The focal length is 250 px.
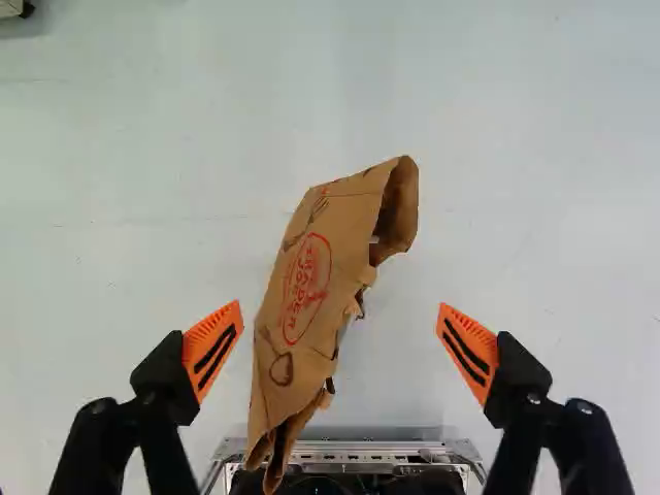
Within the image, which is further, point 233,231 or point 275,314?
point 233,231

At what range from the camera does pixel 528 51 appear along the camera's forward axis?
519 millimetres

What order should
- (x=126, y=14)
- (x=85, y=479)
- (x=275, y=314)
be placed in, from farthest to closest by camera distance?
(x=126, y=14) > (x=275, y=314) > (x=85, y=479)

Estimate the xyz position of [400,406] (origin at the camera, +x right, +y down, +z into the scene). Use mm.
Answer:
(146, 358, 592)

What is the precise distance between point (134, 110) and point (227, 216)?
30.7cm

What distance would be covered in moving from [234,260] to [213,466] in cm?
41.4

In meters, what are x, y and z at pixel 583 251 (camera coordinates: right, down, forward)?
(0.565, -0.017, 0.562)

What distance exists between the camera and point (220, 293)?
0.568 meters

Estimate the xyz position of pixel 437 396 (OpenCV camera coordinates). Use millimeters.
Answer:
(235, 333, 591)

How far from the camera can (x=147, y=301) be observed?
0.569m

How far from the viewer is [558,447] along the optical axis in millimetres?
102

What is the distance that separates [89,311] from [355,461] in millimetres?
700

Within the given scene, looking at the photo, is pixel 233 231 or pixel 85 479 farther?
pixel 233 231

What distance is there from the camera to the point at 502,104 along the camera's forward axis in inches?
20.84

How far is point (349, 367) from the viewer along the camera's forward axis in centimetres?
58.3

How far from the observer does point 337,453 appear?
1.723 feet

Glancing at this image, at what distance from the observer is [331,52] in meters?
0.521

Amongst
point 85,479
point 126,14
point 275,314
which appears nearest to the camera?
point 85,479

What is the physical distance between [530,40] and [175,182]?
841 mm

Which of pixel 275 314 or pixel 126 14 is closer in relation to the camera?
pixel 275 314

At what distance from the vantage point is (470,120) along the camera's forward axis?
0.534m

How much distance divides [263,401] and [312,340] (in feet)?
0.311

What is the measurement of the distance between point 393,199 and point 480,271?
1.332 feet
